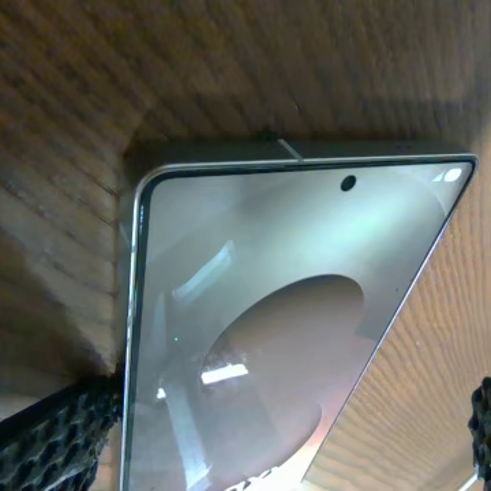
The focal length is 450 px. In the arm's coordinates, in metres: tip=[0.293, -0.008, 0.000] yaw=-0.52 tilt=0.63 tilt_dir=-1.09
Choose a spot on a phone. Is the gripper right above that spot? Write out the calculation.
Phone: at (281, 232)
Going straight down, the gripper lands at: (249, 348)
Offset right in the picture ≈ 0.009 m
Offset up in the picture ≈ 0.033 m
Picture right, in the arm's axes = (cos(yaw), sin(yaw)) = (cos(-0.52), sin(-0.52)) = (0.868, -0.497)
Picture up, in the arm's axes = (-sin(yaw), cos(yaw)) = (0.497, 0.868)
Move = offset right × picture right + offset up × picture up = 0.009 × (0.868, -0.497) + 0.033 × (0.497, 0.868) = (0.024, 0.024) m
New position = tip + move = (0.293, -0.008) + (0.024, 0.024) = (0.317, 0.016) m
Distance to move = √(0.024² + 0.024²) = 0.034 m
Lined up (within 0.02 m)? 0.034 ≥ 0.02, so no
